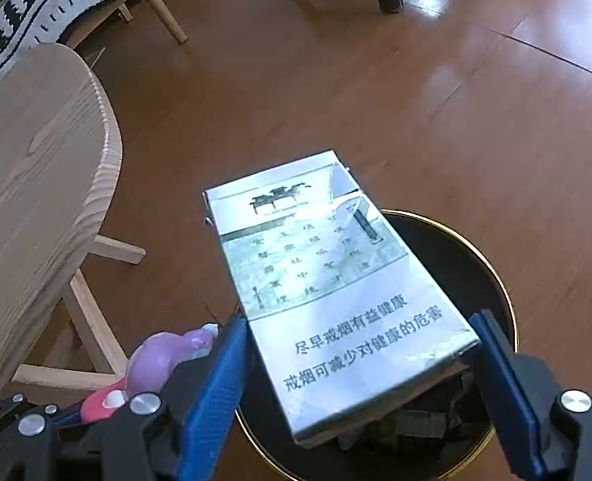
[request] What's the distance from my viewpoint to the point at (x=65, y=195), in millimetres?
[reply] That's 235 mm.
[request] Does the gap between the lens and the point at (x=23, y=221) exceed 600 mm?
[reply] no
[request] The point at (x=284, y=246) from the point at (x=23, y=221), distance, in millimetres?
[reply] That's roughly 227 mm.
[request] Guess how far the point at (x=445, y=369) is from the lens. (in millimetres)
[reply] Its depth is about 98 mm.
